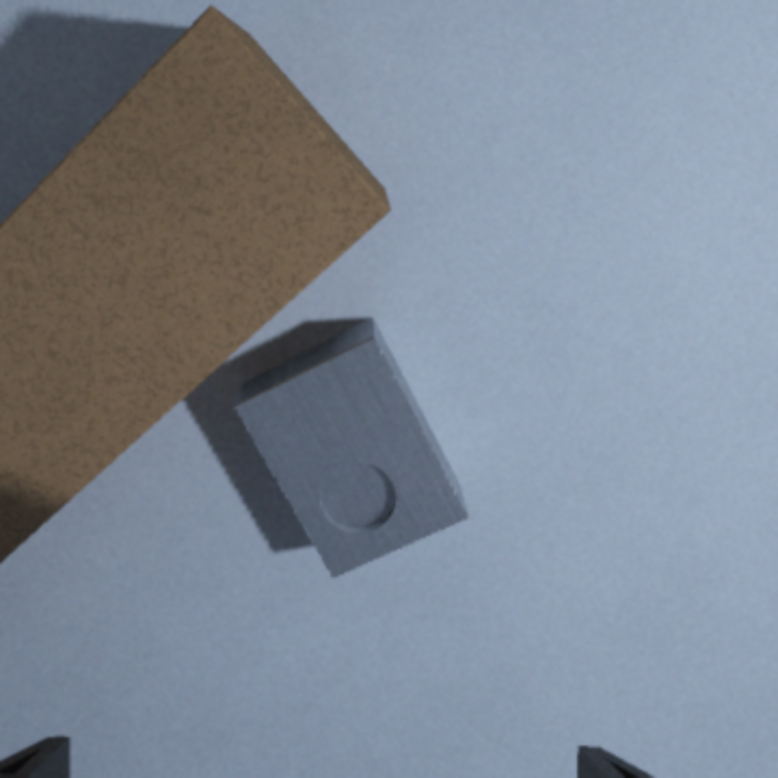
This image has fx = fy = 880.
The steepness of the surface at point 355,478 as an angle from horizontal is 0°.
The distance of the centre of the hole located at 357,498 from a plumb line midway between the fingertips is 0.7 inches.
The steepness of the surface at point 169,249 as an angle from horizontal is 0°.
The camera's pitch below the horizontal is 73°.
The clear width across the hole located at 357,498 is 0.9 inches.
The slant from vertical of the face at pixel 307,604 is 90°.
